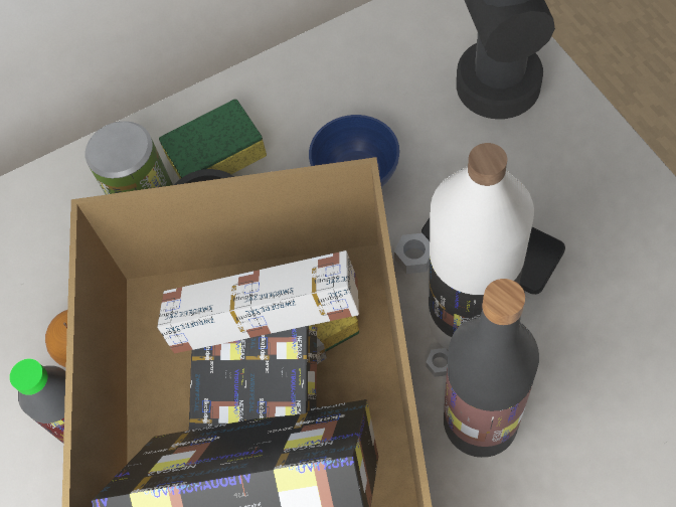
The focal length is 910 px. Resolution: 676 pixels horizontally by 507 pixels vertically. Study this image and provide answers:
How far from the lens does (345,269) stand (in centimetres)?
81.9

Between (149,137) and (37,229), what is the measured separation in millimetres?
197

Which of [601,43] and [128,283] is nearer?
[128,283]

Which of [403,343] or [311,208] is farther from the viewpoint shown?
[311,208]

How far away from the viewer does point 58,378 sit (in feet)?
2.790

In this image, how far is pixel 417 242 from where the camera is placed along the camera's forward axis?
1.012 meters

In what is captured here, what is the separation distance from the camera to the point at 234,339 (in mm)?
849

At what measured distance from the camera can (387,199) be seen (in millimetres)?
1057

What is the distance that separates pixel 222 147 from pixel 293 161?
0.088m

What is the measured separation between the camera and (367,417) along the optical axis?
80.7 centimetres

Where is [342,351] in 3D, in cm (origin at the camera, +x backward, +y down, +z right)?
(-97.1, 10.5, 0.5)

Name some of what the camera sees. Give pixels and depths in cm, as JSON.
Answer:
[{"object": "sponge", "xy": [214, 142], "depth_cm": 106.4}, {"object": "bottle", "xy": [475, 237], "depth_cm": 74.6}, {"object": "box", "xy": [256, 464], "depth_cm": 70.3}, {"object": "nut", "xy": [435, 355], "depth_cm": 95.4}]

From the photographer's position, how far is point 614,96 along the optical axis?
2046 mm

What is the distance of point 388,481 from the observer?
90.3 centimetres

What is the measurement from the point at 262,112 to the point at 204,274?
0.230 metres

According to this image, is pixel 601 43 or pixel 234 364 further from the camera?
pixel 601 43

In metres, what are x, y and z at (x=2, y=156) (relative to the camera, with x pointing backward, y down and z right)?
(-1.310, -0.139, -0.481)

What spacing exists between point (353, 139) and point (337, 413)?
1.299 ft
